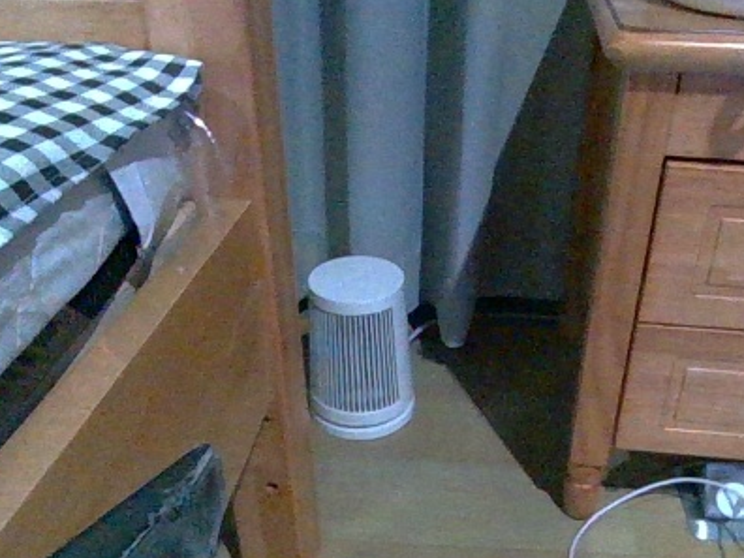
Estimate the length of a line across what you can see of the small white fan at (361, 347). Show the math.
True size ≈ 22.0 cm
Edge pixels: (359, 256), (363, 438)
Size in the image = √((363 − 359)² + (438 − 256)²) = 182 px
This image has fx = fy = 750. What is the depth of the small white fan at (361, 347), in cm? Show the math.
Distance = focal length × true size / size in the image = 750 × 22.0 / 182 = 90.7 cm
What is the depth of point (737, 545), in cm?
78.2
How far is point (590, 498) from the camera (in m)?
0.787
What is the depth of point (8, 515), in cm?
25.3
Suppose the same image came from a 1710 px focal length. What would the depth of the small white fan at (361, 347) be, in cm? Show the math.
Distance = focal length × true size / size in the image = 1710 × 22.0 / 182 = 206.7 cm
